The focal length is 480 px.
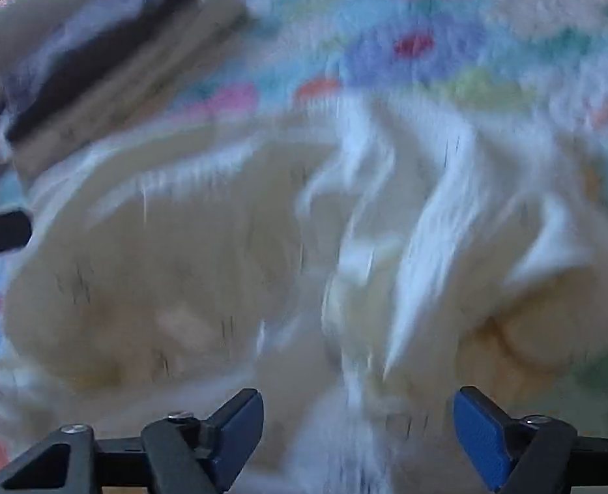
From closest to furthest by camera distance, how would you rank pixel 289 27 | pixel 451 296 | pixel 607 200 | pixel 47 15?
pixel 451 296
pixel 607 200
pixel 289 27
pixel 47 15

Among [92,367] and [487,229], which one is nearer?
[487,229]

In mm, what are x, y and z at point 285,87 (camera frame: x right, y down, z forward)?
(-21, -167, 493)

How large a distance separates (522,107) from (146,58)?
22.85 inches

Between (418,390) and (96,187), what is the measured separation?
24.2 centimetres

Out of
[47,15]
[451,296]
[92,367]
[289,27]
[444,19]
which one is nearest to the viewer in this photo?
[451,296]

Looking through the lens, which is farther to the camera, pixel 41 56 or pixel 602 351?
pixel 41 56

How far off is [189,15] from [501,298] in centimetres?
69.8

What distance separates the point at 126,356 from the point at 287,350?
0.105 m

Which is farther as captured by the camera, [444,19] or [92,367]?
[444,19]

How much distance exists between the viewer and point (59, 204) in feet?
0.951

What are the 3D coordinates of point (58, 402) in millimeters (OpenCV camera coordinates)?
(-147, 87, 253)

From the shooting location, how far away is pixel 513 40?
0.381 metres

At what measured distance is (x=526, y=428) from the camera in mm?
83

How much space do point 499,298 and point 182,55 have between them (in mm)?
683

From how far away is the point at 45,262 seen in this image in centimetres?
27.0

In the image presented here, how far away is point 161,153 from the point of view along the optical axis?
32.4 centimetres

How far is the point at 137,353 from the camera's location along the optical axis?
0.275 meters

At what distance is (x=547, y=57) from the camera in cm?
34.8

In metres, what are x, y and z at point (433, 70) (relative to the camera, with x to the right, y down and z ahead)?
(0.108, -0.155, 0.396)

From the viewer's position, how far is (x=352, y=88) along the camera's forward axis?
0.428 m

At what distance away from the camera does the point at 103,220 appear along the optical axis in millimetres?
284

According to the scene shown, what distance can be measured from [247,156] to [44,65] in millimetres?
562
